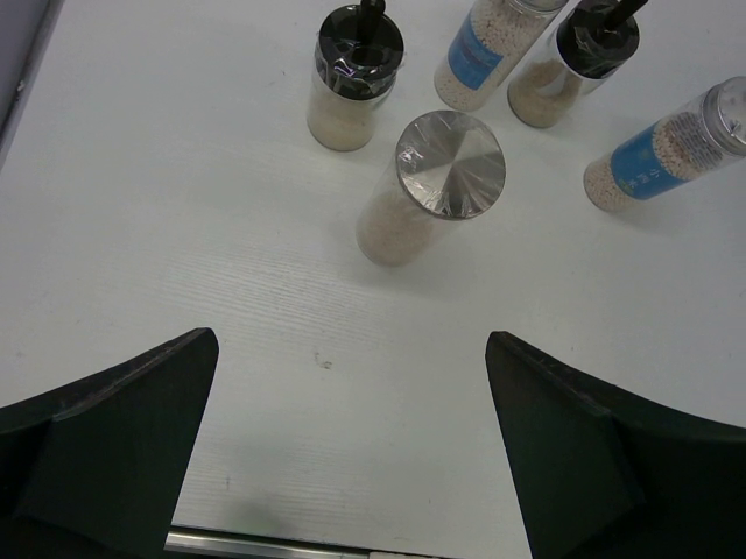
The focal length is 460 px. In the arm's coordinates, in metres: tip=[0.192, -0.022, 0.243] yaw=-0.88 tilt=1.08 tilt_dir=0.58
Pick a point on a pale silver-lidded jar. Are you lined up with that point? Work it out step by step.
Pale silver-lidded jar: pixel (444, 179)
Spot straight below the gripper: (303, 358)
Offset right in the picture ≈ 0.066 m
Offset up in the picture ≈ 0.097 m
Picture right, in the arm's axes = (cos(yaw), sin(yaw)) = (cos(-0.88), sin(-0.88)) = (0.637, -0.771)
Picture up, in the arm's axes = (-sin(yaw), cos(yaw)) = (0.771, 0.637)
Move = offset right × picture right + offset up × picture up = 0.066 × (0.637, -0.771) + 0.097 × (0.771, 0.637) = (0.117, 0.011) m
Target = tip + move = (0.192, -0.022) + (0.117, 0.011) = (0.309, -0.011) m
Distance to move = √(0.117² + 0.011²) = 0.118 m
Lined up (within 0.02 m)? 0.118 ≥ 0.02, so no
